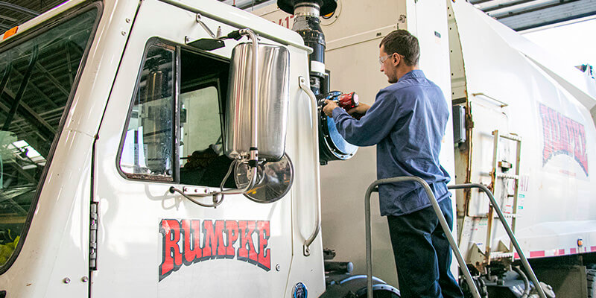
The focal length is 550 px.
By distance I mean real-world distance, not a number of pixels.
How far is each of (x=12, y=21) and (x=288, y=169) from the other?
6495 mm

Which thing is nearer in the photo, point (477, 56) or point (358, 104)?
point (358, 104)

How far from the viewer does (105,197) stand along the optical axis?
180 cm

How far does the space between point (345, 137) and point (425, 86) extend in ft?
1.62

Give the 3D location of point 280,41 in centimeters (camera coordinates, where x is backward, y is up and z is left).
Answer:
(-258, 50, 8)

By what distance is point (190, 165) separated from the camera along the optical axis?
86.8 inches

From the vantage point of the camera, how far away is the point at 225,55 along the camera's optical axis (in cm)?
232

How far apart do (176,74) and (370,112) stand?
96cm

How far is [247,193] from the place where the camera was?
7.39ft

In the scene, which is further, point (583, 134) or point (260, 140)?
point (583, 134)

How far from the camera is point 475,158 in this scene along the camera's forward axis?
148 inches

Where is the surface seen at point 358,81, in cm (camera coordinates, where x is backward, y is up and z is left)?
(-346, 42, -38)

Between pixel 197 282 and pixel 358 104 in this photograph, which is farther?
pixel 358 104

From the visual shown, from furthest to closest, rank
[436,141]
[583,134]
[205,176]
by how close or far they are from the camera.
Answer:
[583,134] → [436,141] → [205,176]

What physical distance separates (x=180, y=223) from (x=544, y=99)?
149 inches

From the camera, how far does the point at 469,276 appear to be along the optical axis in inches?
91.0

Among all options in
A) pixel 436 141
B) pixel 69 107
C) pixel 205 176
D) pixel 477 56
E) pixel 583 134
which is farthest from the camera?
pixel 583 134

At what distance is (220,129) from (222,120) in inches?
1.7

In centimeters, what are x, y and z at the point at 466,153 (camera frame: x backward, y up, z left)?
(-373, -3, -114)

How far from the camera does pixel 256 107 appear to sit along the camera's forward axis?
6.15 ft

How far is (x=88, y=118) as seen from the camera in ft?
5.86

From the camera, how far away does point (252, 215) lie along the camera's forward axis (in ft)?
7.41

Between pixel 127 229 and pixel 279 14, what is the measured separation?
2.48 meters
